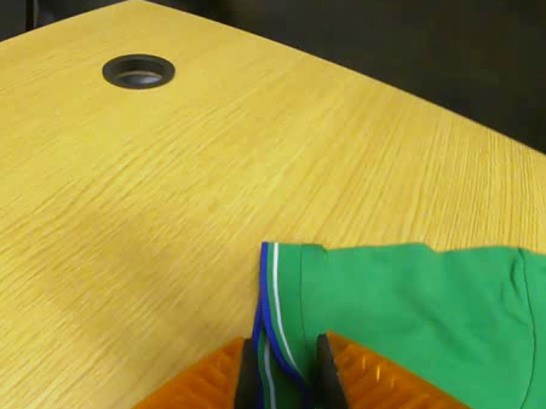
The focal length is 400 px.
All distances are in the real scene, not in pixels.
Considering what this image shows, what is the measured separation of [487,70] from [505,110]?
0.049 meters

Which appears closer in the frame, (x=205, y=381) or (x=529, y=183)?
(x=205, y=381)

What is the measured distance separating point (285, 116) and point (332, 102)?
0.043 metres

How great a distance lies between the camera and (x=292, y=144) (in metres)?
0.217

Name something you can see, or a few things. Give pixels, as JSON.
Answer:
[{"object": "green polo shirt", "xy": [480, 326]}]

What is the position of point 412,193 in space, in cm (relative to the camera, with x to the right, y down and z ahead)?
(7.8, -0.6, 20.7)

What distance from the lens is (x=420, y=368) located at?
0.430 feet

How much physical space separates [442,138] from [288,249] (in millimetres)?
159

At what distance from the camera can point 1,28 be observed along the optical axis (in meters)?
0.415

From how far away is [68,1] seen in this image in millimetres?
408

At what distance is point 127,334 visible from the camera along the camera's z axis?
0.415 feet

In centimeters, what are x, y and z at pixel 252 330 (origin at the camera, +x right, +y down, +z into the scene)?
(-0.8, 5.3, 13.7)

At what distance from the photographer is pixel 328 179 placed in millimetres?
203

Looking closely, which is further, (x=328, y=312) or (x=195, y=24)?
(x=195, y=24)

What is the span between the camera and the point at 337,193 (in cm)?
19.8

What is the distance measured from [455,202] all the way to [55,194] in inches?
8.37

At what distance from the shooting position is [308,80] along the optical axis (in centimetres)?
27.0

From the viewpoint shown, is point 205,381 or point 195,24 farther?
point 195,24
